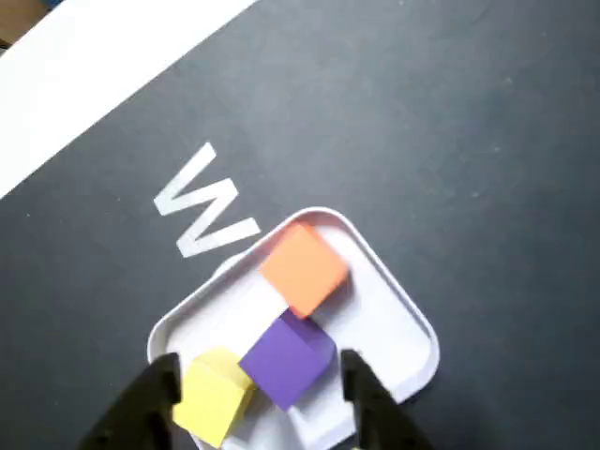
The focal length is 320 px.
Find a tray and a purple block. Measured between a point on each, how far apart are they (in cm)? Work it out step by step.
Tray: at (394, 328), depth ≈ 13.9 cm
Purple block: at (285, 361), depth ≈ 11.8 cm
Difference across the image ≈ 4.6 cm
Depth difference = 13.9 - 11.8 = 2.1 cm
Straight-line distance = sqrt(difference across the image^2 + depth difference^2) = sqrt(4.6^2 + 2.1^2) = 5.1 cm
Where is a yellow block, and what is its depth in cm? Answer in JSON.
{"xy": [215, 393], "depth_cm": 12.2}
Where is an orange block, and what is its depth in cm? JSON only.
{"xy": [305, 267], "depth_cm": 12.2}
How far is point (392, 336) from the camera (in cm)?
13.9
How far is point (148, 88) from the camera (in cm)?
16.0
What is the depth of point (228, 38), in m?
0.15
